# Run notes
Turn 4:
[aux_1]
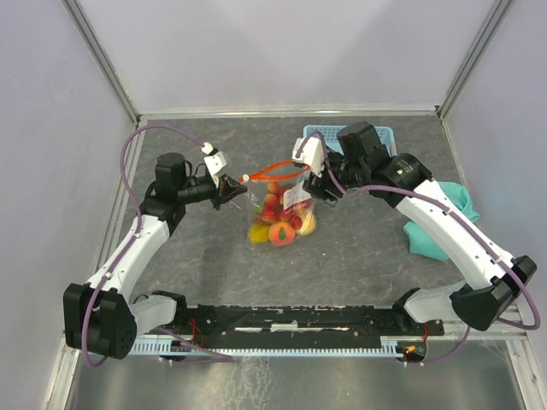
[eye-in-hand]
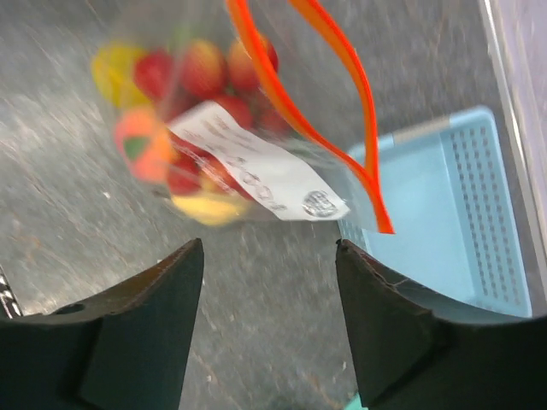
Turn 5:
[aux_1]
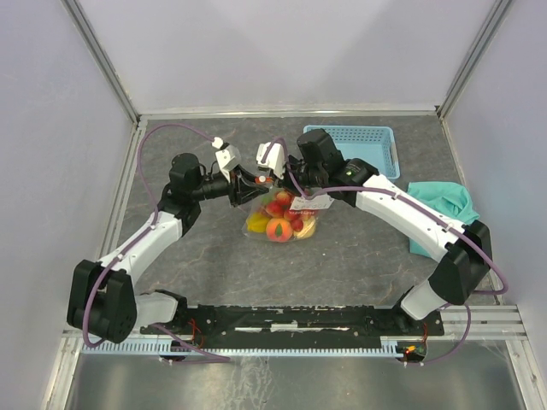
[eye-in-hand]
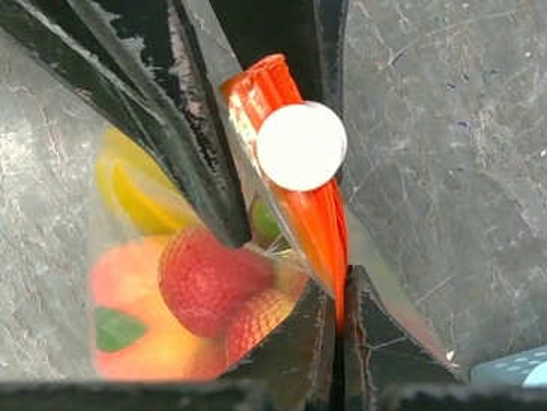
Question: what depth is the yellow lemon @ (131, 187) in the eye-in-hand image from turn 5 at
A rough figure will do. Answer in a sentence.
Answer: Measured from the camera, the yellow lemon @ (131, 187) in the eye-in-hand image from turn 5 is 35 centimeters away.

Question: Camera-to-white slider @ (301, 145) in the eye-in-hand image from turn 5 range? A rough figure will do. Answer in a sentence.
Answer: From where the picture was taken, the white slider @ (301, 145) in the eye-in-hand image from turn 5 is about 11 centimeters away.

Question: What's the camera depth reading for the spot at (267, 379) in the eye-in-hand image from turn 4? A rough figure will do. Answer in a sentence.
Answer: Measured from the camera, the spot at (267, 379) in the eye-in-hand image from turn 4 is 43 centimeters away.

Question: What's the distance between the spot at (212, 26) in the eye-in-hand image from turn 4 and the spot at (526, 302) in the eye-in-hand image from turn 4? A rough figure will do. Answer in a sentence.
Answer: The real-world distance between the spot at (212, 26) in the eye-in-hand image from turn 4 and the spot at (526, 302) in the eye-in-hand image from turn 4 is approximately 53 centimeters.

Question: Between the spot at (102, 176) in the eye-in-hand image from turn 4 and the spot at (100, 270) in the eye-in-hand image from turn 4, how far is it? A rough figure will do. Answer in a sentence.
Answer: The Euclidean distance from the spot at (100, 270) in the eye-in-hand image from turn 4 to the spot at (102, 176) in the eye-in-hand image from turn 4 measures 11 centimeters.

